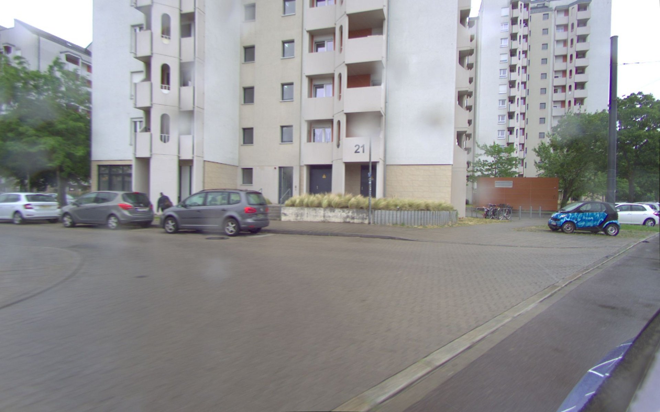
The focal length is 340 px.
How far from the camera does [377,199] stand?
56.0ft

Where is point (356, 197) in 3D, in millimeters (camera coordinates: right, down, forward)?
(1616, -217, 17542)

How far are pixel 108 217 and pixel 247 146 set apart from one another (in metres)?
10.4

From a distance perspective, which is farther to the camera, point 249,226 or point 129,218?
point 129,218

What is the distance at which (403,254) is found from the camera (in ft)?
27.6

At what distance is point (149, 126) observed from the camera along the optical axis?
19666 mm

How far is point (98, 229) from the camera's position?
13986 millimetres

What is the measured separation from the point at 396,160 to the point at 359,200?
4440mm

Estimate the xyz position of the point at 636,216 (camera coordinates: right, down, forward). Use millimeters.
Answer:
(19895, 912, 21822)

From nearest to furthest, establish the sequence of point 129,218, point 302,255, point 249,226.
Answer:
point 302,255
point 249,226
point 129,218

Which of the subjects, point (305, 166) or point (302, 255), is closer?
point (302, 255)

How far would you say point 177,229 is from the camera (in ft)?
42.0

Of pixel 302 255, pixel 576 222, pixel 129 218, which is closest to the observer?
pixel 302 255

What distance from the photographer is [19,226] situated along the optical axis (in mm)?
14949

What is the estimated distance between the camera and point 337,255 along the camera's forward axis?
821 centimetres

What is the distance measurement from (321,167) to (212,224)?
10.4 m

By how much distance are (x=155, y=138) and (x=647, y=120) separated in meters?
35.6

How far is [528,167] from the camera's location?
6338cm

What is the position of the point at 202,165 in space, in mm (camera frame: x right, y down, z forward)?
(-7051, -2026, 19486)

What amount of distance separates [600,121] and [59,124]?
37.3m

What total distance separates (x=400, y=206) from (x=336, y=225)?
345 cm

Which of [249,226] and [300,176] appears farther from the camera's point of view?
[300,176]

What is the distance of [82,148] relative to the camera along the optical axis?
20449 millimetres
